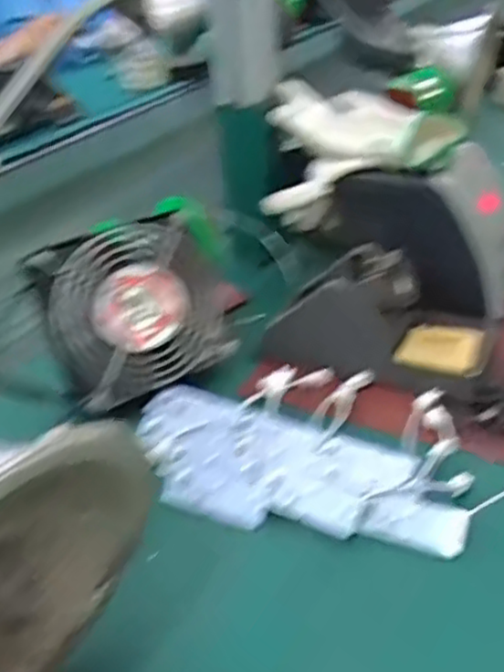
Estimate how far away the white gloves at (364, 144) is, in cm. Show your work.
Endpoints: (271, 124), (466, 124)
Real size ≈ 17.4 cm
Size in pixels = 466 − 271 = 195 px
Focal length ≈ 720 px
Depth = focal length × real size / size in pixels = 720 × 17.4 / 195 = 64.2 cm
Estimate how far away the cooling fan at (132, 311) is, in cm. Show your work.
Endpoints: (48, 346), (220, 271)
Real size ≈ 13.7 cm
Size in pixels = √((220 − 48)² + (346 − 271)²) = 188 px
Depth = focal length × real size / size in pixels = 720 × 13.7 / 188 = 52.5 cm
